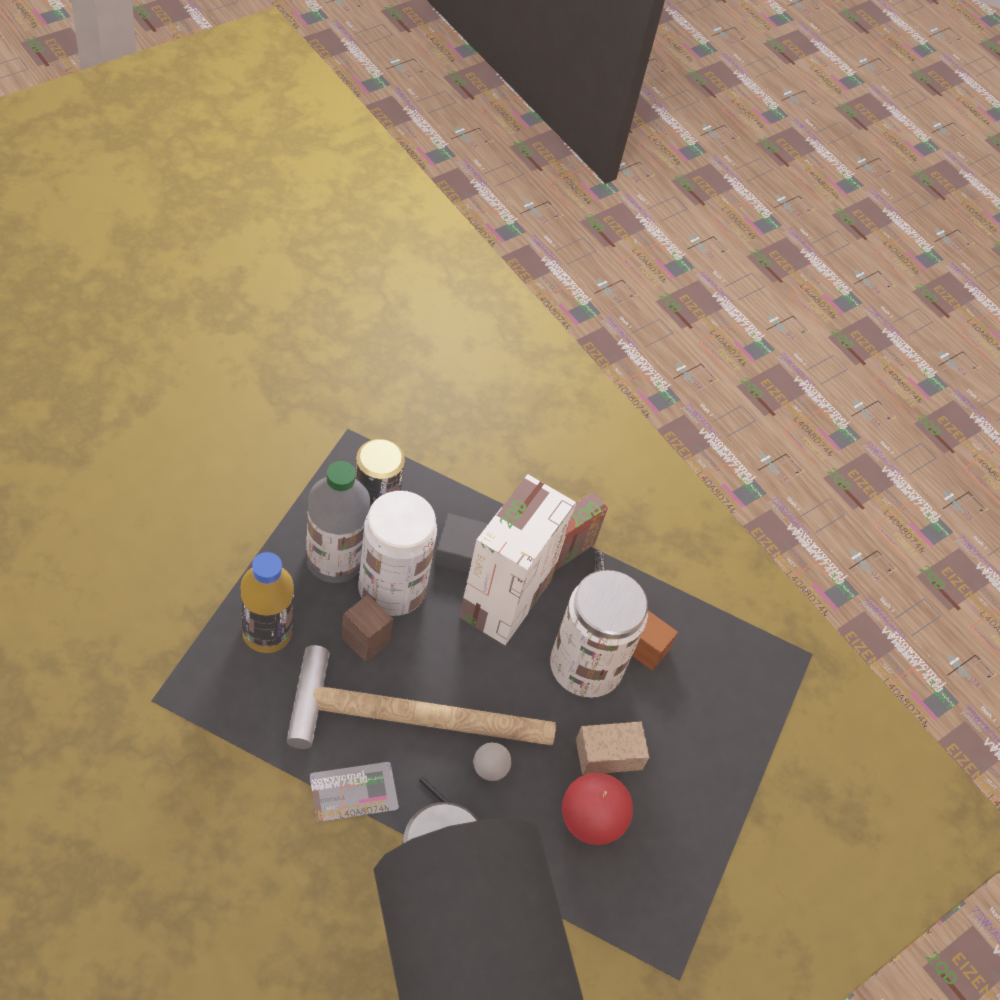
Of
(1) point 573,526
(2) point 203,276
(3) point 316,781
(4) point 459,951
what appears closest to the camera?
(4) point 459,951

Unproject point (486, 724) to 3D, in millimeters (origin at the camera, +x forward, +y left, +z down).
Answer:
(1523, 14, 241)

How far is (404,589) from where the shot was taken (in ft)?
5.104

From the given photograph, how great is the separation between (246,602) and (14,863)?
1.116ft

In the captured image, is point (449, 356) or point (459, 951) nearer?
point (459, 951)

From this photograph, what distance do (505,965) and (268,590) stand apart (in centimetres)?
71.4

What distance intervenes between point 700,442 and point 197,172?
118.1 cm

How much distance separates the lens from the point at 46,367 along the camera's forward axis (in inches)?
68.36

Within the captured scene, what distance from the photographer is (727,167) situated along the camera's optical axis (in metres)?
3.197

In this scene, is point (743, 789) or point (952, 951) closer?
point (743, 789)

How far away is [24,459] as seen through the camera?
1659mm

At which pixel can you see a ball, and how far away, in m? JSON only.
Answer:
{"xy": [492, 761], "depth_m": 1.485}

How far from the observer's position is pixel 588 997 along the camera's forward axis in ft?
4.598

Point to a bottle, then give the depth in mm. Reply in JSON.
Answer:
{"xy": [336, 524], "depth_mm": 1521}

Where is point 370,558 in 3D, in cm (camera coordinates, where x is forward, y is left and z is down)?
(152.5, 13.9, 6.3)

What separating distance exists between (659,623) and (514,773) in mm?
237

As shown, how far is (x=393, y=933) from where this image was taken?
863 millimetres

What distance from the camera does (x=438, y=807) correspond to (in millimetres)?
1452

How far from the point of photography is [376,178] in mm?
1992
